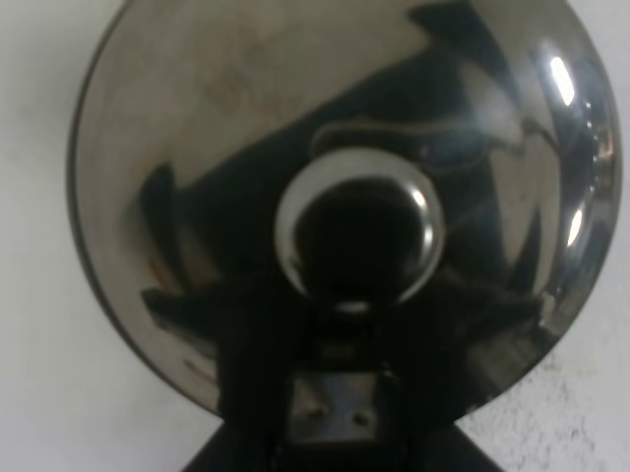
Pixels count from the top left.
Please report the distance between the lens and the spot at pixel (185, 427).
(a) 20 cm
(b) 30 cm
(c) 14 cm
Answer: a
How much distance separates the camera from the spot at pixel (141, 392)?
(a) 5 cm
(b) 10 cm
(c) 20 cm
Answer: c
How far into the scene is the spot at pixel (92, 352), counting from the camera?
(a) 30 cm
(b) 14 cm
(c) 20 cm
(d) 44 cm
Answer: c
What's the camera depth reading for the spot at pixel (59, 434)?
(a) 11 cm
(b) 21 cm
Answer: b
